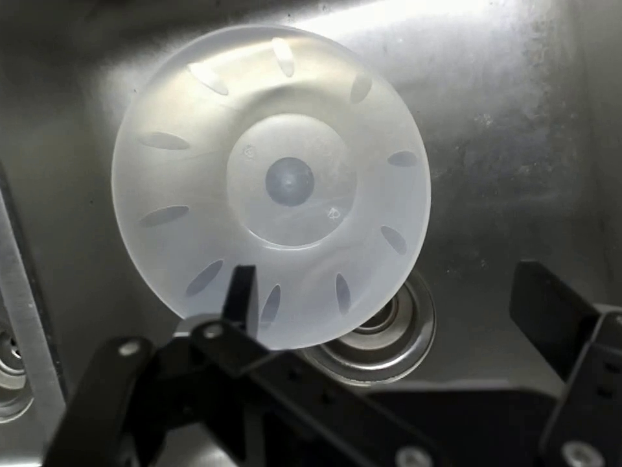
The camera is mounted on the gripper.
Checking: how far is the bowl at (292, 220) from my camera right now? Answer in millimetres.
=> It's 329 mm away.
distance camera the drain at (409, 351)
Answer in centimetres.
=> 36.4 cm or so.
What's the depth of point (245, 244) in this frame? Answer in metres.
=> It's about 0.332 m away.
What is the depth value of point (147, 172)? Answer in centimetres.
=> 30.0 cm from the camera.
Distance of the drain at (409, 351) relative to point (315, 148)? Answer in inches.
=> Roughly 6.7 in in a straight line.
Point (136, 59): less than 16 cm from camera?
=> nope
